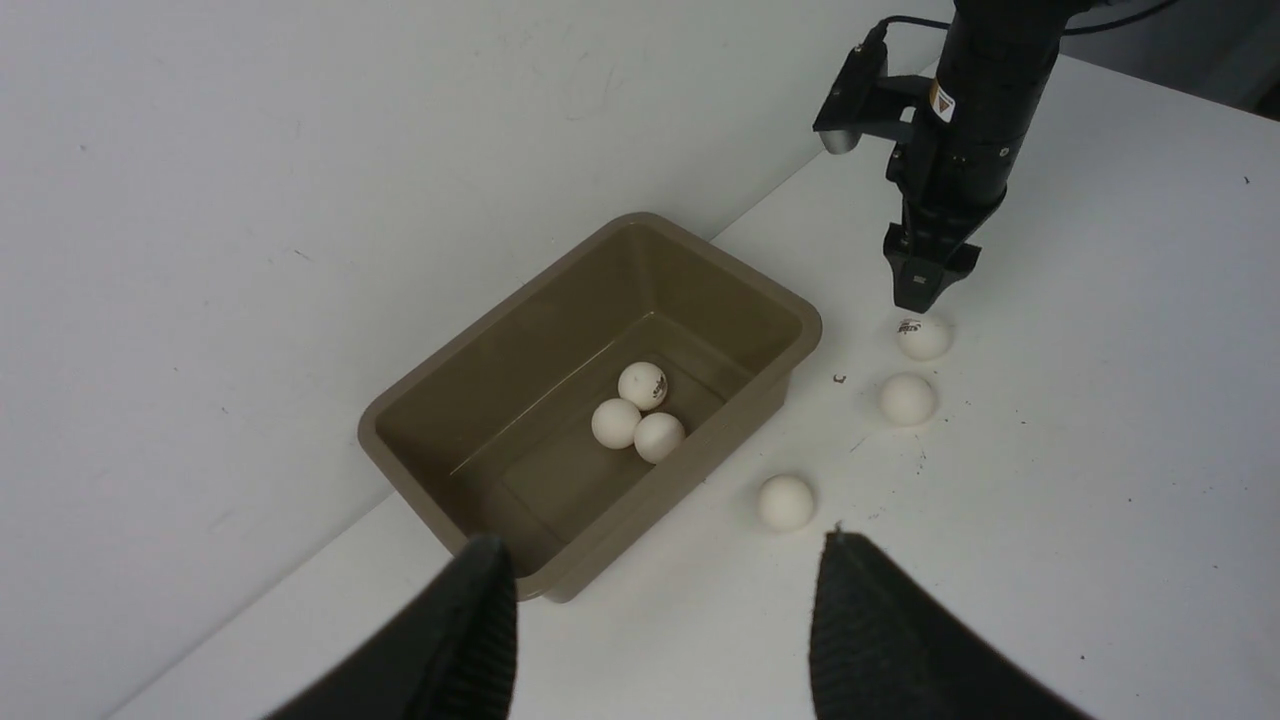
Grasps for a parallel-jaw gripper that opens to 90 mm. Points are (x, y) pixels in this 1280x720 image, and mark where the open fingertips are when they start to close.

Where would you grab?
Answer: [[905, 452], [914, 370]]

